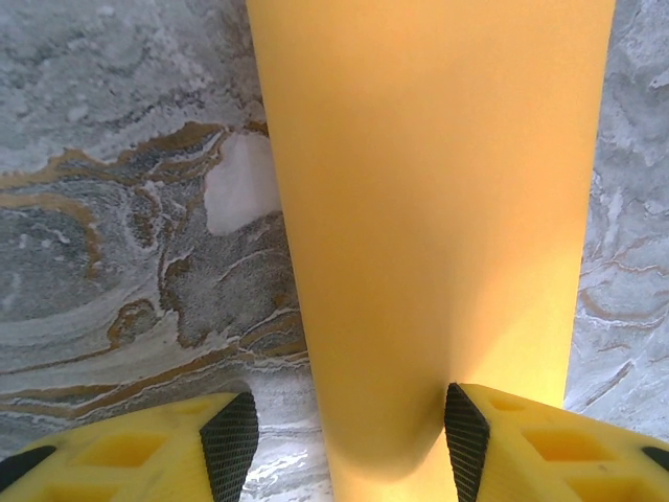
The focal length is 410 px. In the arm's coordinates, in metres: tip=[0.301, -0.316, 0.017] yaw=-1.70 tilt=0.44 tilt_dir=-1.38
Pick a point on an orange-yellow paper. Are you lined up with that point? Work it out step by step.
Orange-yellow paper: pixel (433, 122)
Where the gripper would land: (343, 403)
Gap right in the picture ≈ 0.017 m
Gap up in the picture ≈ 0.061 m
Picture right, in the arm's axes = (cos(yaw), sin(yaw)) = (cos(-1.70), sin(-1.70)) = (-0.129, -0.992)
Picture up, in the arm's axes = (-sin(yaw), cos(yaw)) = (0.992, -0.129)
Move = gap right * picture right + gap up * picture up = 0.017 * (-0.129, -0.992) + 0.061 * (0.992, -0.129) = (0.058, -0.025) m
Target = tip + move = (0.301, -0.316) + (0.058, -0.025) = (0.359, -0.341) m
Distance to move = sqrt(0.058^2 + (-0.025)^2) = 0.063 m
Lined up (within 0.02 m)? 0.063 >= 0.02, so no
